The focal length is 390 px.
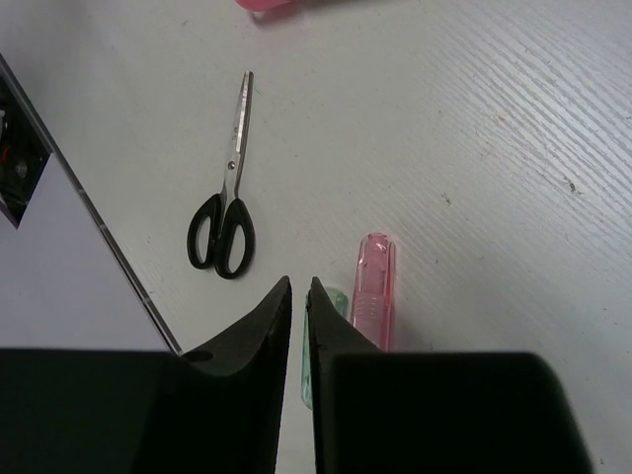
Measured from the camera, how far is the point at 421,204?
0.23m

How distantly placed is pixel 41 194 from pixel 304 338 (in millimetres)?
479

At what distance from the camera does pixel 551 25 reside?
0.20 meters

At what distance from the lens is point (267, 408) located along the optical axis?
0.06m

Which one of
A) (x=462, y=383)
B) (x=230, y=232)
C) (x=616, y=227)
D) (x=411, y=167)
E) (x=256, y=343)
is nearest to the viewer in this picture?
(x=462, y=383)

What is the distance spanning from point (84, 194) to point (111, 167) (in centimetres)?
5.4

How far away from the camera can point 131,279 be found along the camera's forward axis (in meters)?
0.37

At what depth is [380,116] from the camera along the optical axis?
0.24 m

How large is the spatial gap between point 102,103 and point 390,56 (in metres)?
0.30

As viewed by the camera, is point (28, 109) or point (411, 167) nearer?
point (411, 167)

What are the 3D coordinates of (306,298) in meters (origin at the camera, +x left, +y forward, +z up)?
(0.003, 0.120, -0.017)

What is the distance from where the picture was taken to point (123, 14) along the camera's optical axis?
0.36m

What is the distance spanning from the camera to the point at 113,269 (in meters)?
0.38

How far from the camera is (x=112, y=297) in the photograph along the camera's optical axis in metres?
0.38

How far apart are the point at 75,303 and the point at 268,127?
302 mm

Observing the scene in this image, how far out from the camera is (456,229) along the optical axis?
0.22 meters

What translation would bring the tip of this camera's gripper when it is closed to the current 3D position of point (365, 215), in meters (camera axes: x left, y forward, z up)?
(-0.038, 0.100, 0.034)

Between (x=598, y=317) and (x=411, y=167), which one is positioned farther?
(x=411, y=167)

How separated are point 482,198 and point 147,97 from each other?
11.83 inches

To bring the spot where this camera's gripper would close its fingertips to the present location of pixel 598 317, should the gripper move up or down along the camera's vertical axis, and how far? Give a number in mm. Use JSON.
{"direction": "down", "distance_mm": 21}

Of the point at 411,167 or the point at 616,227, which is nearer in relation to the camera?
the point at 616,227

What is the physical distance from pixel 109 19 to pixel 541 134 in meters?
0.40

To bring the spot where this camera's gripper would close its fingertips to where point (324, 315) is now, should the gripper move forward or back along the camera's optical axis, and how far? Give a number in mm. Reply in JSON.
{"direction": "back", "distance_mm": 46}

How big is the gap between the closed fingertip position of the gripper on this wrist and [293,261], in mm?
129

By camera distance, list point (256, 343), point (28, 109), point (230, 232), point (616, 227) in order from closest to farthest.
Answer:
point (256, 343), point (616, 227), point (230, 232), point (28, 109)

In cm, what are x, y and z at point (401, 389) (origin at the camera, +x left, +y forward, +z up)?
(-0.7, 3.2, -1.2)

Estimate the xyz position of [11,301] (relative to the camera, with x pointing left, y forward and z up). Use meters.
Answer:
(0.391, 0.490, -0.075)
